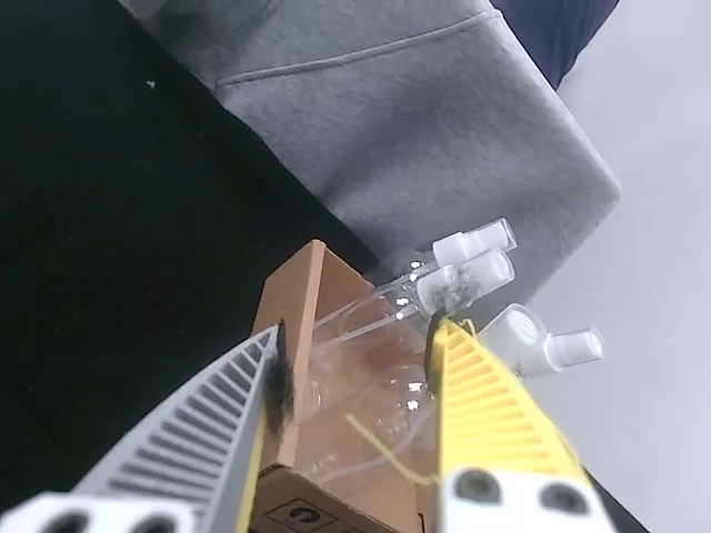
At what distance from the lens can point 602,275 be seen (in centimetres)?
112.5

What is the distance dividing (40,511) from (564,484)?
0.075m

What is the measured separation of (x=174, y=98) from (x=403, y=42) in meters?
0.176

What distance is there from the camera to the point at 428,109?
1.232ft

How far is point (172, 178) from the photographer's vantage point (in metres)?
0.328

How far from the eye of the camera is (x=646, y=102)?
1.224 metres

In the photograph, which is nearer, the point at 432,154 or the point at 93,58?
the point at 93,58

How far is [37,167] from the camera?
0.254 m

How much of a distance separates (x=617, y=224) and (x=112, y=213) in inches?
45.46

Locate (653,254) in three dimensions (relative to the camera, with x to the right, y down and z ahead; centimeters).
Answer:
(64.7, -1.5, 105.1)

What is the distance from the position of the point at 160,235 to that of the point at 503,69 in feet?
0.825

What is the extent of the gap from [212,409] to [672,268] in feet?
3.740

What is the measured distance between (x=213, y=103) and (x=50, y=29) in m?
0.129

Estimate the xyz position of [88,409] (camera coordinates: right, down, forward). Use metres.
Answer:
(-0.103, 0.060, 0.205)

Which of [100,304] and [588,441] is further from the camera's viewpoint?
[588,441]

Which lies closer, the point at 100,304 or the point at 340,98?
the point at 100,304

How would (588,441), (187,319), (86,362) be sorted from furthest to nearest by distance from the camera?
(588,441) → (187,319) → (86,362)

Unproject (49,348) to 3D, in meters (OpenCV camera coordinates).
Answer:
(-0.120, 0.035, 0.207)

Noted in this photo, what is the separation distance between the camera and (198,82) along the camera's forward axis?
42.4 cm

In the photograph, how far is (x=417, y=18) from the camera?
352 mm

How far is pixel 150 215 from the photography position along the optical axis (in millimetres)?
294

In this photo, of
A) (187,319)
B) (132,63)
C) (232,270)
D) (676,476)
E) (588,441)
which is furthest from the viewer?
(588,441)

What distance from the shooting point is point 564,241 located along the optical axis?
42.1 cm
